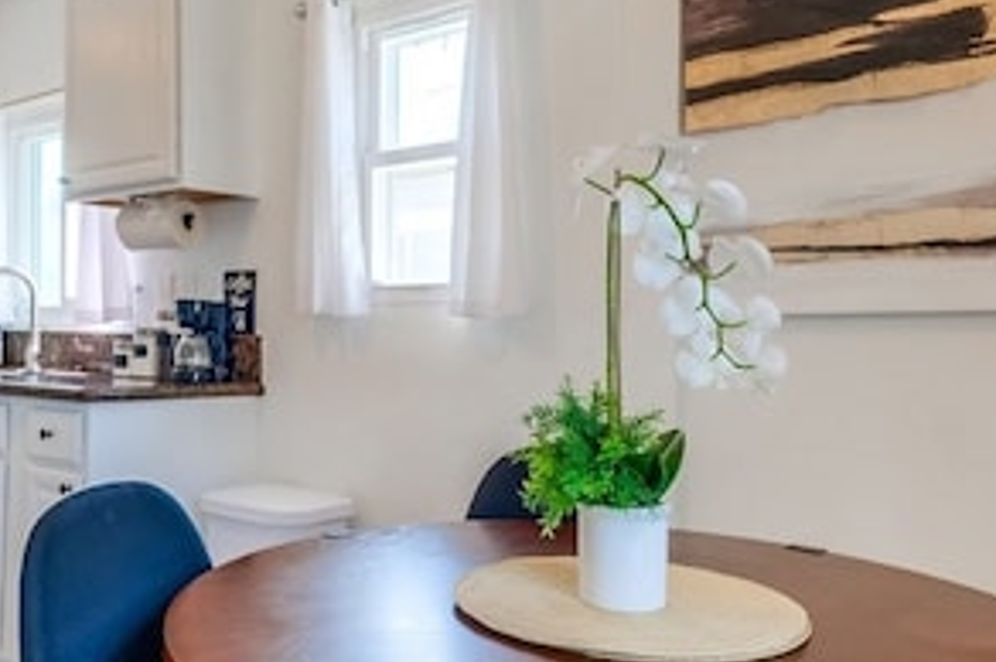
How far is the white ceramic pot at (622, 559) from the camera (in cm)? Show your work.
Edges: (624, 508), (624, 613)
Physical size ≈ 13.1 cm
Size in the image = 613 − 508 = 105 px
Focal length ≈ 990 px
Depth = focal length × physical size ÷ size in the image = 990 × 13.1 ÷ 105 = 123.5 cm
